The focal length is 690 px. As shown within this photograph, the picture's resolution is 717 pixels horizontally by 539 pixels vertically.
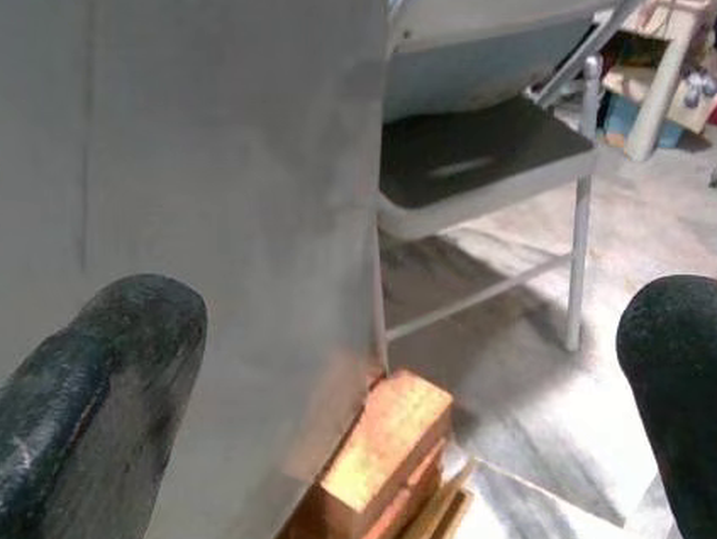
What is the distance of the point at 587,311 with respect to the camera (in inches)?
48.54

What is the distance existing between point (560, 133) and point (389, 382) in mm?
428

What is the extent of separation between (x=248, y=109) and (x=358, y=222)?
23.0 centimetres

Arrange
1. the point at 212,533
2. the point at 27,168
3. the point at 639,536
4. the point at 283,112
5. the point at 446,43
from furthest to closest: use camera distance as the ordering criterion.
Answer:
the point at 639,536
the point at 446,43
the point at 212,533
the point at 283,112
the point at 27,168

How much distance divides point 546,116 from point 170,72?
2.520ft

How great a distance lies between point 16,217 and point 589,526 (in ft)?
2.843

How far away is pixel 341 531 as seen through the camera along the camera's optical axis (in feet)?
2.443

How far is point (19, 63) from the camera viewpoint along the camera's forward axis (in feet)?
0.838

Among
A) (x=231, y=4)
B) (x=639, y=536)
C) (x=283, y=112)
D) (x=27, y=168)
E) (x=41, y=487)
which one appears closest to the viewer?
(x=41, y=487)

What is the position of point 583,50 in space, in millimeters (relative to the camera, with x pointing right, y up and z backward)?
(316, 308, -964)

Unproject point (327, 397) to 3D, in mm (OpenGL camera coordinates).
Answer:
(-31, -128, -678)

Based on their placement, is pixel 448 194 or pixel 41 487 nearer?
pixel 41 487

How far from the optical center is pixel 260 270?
1.545 ft

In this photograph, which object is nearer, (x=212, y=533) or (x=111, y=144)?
(x=111, y=144)

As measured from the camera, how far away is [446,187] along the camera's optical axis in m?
0.845

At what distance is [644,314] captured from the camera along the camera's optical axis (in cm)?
9.7

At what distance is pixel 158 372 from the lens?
8.5cm

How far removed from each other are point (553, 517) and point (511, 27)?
63.4 cm

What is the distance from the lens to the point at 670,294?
0.094 meters

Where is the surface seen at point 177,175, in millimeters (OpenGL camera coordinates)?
(-95, 49, -358)

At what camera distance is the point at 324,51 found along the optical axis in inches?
18.18

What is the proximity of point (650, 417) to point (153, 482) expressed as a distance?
0.069 meters

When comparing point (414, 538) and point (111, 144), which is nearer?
point (111, 144)
